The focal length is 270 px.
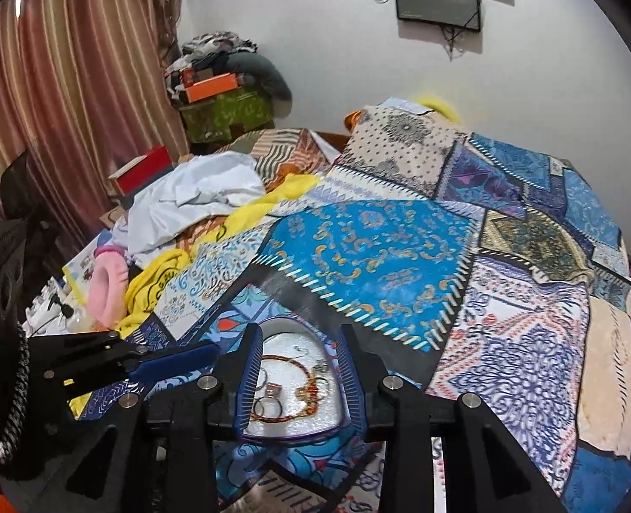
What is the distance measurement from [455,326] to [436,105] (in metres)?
1.329

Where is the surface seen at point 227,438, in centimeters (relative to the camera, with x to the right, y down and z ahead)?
(-2.3, 4.9, 5.7)

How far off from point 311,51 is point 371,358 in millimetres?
1666

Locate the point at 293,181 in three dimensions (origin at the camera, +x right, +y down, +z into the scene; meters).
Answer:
(-0.047, -0.166, 0.568)

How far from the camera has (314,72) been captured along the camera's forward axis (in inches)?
51.50

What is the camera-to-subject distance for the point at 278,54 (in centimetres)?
130.1

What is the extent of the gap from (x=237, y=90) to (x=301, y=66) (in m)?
0.419

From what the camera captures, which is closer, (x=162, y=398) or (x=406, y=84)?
(x=162, y=398)

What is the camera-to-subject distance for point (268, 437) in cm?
14.1

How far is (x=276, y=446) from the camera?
0.527 ft

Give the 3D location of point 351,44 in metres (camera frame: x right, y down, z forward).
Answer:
(0.221, -1.144, 1.084)

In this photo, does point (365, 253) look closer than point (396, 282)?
No

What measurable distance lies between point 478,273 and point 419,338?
104 mm

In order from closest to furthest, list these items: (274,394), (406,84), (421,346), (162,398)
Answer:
(162,398) < (274,394) < (421,346) < (406,84)

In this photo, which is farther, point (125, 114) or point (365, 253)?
point (125, 114)

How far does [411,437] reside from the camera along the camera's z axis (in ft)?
0.179

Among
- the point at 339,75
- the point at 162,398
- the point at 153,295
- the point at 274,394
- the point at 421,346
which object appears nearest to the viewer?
the point at 162,398

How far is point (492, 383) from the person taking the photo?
146 millimetres

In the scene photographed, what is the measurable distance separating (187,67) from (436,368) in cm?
181.7

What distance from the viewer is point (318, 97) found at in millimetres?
1424

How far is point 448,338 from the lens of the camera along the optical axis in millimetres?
218

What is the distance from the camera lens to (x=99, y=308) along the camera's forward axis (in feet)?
1.585

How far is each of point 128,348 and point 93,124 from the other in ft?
5.706
